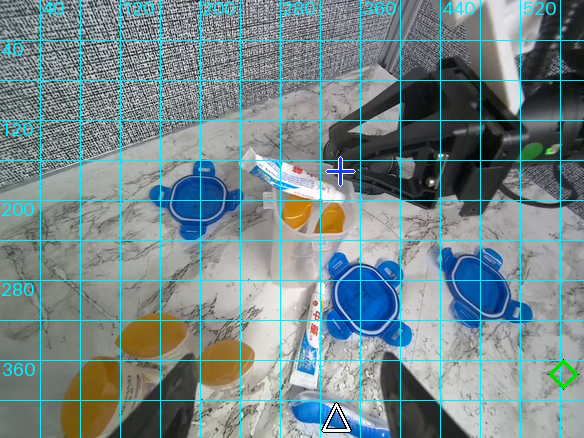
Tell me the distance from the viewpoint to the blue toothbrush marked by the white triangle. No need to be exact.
The depth is 9 inches.
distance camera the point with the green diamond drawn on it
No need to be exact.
It's roughly 12 inches from the lens.
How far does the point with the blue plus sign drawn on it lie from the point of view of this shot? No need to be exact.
About 8 inches from the camera.
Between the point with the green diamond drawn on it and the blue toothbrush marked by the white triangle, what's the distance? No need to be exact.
roughly 12 inches
